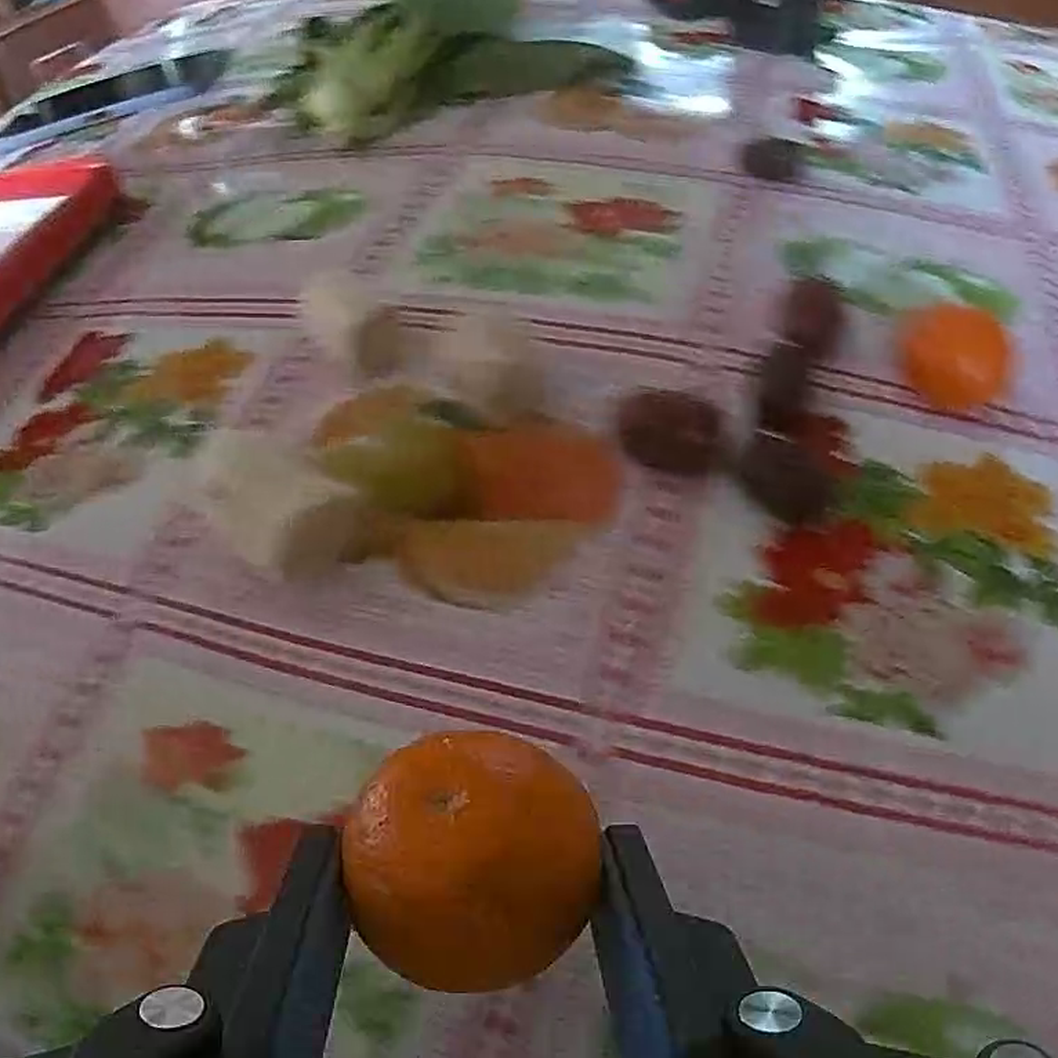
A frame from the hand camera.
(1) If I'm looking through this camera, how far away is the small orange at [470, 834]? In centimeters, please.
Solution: 10.0 centimeters
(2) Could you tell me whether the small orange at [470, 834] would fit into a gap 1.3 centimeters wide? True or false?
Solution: false
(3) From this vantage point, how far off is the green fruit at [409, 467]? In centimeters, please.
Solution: 20.1 centimeters
